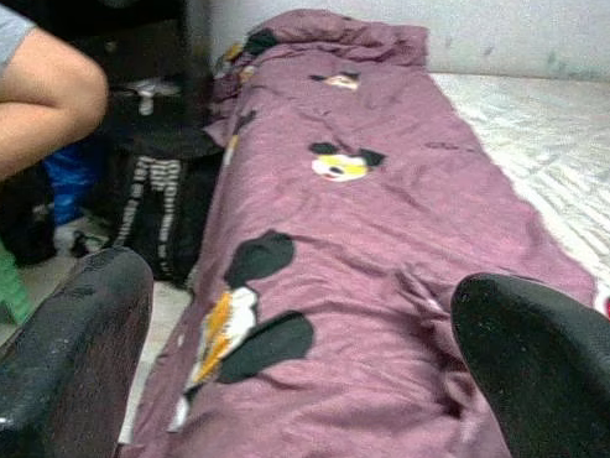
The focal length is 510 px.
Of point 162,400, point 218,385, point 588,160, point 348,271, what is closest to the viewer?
point 218,385

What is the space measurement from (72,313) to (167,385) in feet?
2.809

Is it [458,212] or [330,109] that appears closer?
[458,212]

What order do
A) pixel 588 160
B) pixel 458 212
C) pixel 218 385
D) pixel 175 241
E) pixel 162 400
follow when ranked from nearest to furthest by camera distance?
pixel 218 385 → pixel 458 212 → pixel 162 400 → pixel 588 160 → pixel 175 241

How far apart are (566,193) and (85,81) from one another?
807 mm

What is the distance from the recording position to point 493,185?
783 millimetres

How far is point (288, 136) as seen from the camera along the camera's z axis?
89.8cm

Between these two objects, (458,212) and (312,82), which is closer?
(458,212)

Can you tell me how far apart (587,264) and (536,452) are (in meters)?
0.653

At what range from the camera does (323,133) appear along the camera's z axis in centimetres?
92.4

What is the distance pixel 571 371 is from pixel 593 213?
0.809 metres

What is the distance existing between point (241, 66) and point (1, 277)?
2.616ft

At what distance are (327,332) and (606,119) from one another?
3.528ft

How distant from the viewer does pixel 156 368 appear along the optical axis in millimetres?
925

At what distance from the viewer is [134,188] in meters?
1.108

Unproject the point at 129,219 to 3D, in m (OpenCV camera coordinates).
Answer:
(-0.404, -0.021, 1.125)

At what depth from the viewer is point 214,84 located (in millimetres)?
1399

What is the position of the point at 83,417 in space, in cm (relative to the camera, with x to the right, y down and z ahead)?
(-3.0, 2.6, 6.5)

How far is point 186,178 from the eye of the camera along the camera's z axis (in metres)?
1.117

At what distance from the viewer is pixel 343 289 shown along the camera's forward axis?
1.720 ft

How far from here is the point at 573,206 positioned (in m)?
0.788

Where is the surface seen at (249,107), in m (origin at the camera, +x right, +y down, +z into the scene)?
(-0.121, -0.260, 1.074)

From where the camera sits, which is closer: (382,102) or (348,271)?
(348,271)
